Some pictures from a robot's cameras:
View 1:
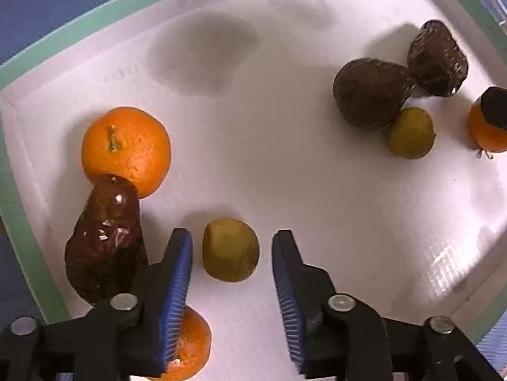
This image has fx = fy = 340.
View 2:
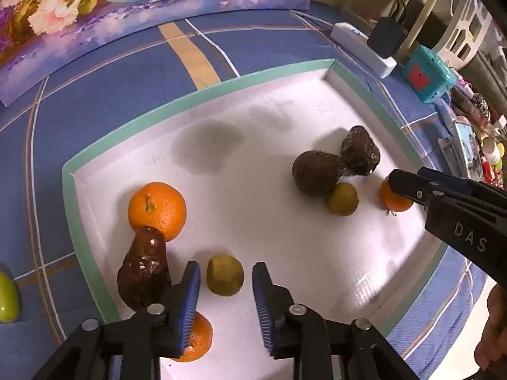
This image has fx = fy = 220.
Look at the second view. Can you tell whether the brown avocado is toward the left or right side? left
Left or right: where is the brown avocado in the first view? left
